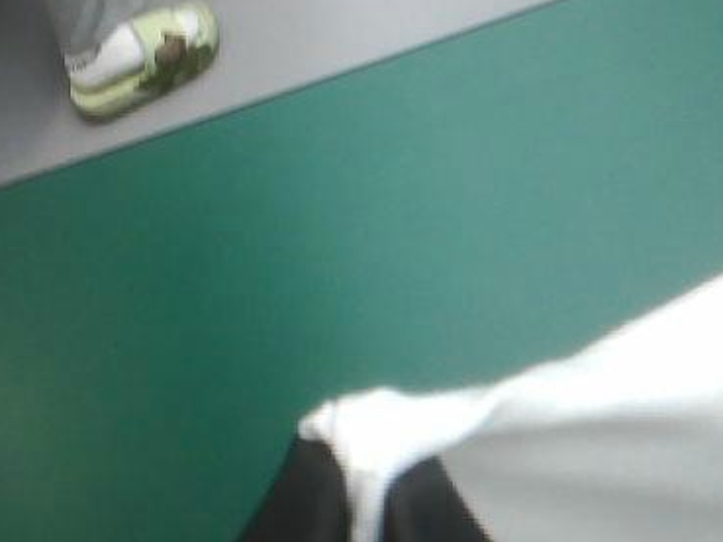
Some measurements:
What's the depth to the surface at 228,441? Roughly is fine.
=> Around 44 cm
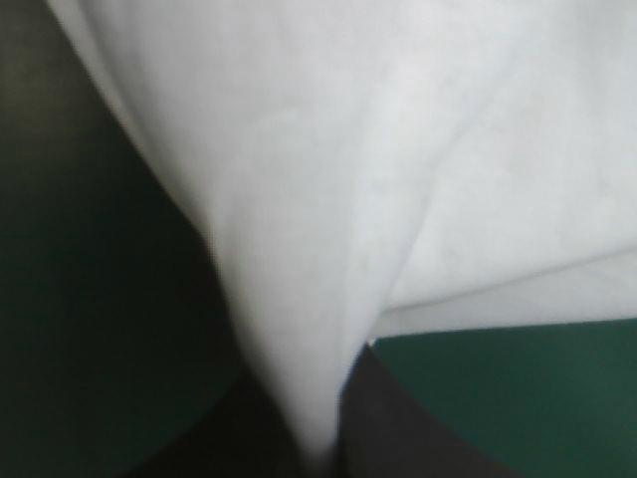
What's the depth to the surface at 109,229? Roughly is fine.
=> Around 10 cm
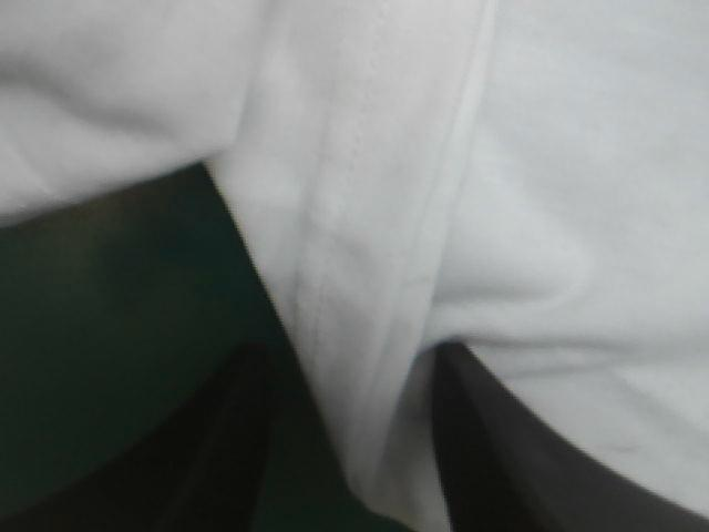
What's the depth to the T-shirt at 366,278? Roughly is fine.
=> Around 10 cm
